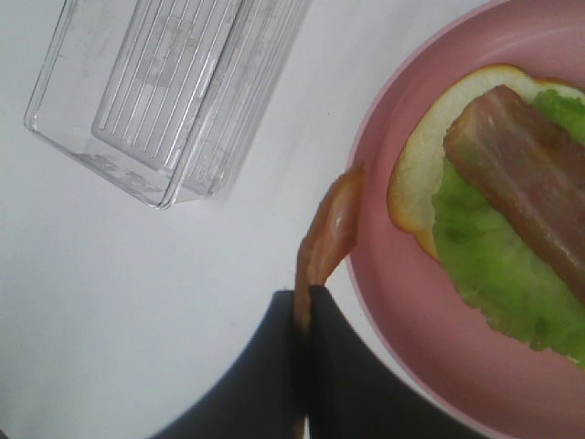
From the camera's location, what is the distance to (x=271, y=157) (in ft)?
0.958

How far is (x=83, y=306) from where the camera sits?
0.348 metres

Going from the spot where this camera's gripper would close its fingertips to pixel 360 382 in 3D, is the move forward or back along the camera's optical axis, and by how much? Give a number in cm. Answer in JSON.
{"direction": "back", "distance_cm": 4.5}

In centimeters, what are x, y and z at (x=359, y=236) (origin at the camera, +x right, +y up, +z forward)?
(3.6, -1.8, 24.4)

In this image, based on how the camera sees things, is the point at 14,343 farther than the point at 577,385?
Yes

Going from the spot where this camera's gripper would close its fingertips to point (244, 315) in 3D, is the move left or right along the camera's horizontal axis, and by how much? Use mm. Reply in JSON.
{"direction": "left", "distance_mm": 31}

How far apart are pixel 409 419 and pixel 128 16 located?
34.5cm

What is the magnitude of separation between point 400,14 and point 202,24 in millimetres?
133

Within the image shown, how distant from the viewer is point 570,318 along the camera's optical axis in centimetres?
20.2

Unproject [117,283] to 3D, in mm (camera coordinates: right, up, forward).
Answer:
(-128, -58, 336)

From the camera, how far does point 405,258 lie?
247mm

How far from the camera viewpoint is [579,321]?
200 mm

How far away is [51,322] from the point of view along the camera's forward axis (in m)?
0.360

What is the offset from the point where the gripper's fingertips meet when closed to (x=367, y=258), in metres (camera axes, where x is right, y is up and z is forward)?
(0.040, 0.002, 0.123)

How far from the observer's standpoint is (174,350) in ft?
1.035

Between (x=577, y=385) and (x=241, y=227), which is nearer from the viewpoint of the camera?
(x=577, y=385)

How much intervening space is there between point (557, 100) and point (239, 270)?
0.655 ft

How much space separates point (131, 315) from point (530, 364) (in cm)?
25.5

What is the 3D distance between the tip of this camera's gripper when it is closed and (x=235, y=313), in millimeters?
187

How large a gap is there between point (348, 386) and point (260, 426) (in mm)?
17

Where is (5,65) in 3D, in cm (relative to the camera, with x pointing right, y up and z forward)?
(-24.3, 11.7, 38.9)

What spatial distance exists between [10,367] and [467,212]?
1.228ft

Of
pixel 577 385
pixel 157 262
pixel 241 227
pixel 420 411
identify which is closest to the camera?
pixel 420 411

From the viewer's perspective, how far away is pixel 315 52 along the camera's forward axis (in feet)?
0.926

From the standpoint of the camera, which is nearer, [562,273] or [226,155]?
[562,273]

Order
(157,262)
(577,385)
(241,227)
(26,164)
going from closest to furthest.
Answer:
(577,385) → (241,227) → (157,262) → (26,164)

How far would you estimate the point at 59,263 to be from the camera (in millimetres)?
359
